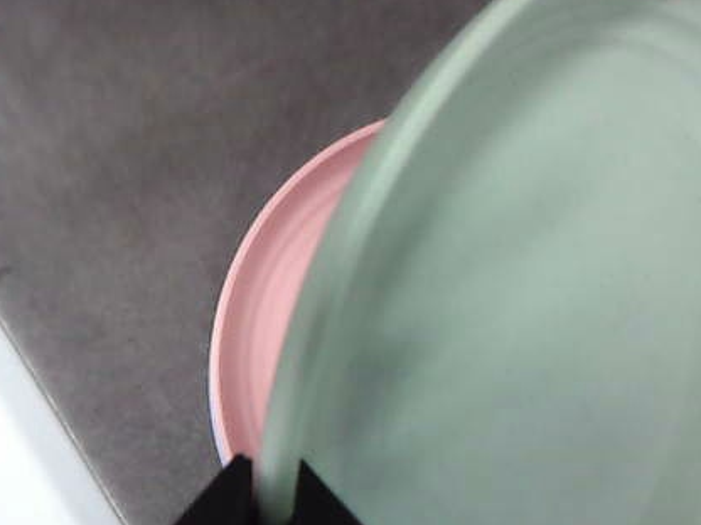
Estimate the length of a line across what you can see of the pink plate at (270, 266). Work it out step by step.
Actual span ≈ 11.3 cm
Opposite edges: (214, 438), (322, 151)
Apparent span = sqrt((322 - 214)^2 + (438 - 151)^2) = 307 px
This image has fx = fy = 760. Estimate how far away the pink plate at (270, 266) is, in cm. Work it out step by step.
Depth = focal length * actual span / apparent span = 760 * 11.3 / 307 = 28.0 cm
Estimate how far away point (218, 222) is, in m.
0.313
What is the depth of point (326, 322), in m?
0.099
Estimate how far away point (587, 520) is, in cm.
16.3
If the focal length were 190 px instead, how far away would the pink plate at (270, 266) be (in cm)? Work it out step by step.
Depth = focal length * actual span / apparent span = 190 * 11.3 / 307 = 7.0 cm
